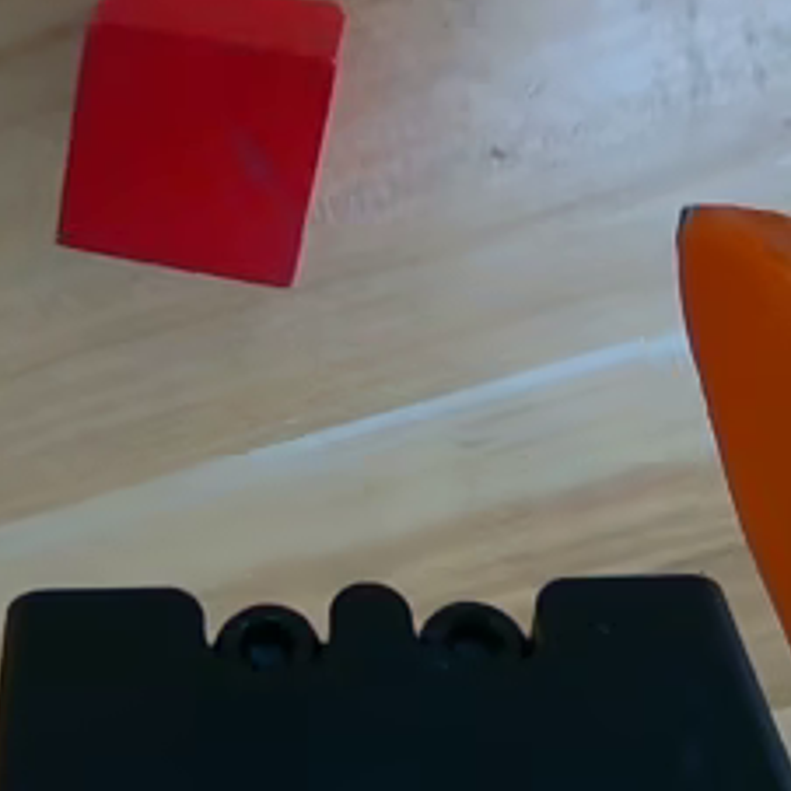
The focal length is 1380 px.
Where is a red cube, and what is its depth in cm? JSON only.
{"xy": [208, 78], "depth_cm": 21.3}
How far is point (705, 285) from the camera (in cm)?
13.5
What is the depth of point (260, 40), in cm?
21.4
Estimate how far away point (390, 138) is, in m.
0.26
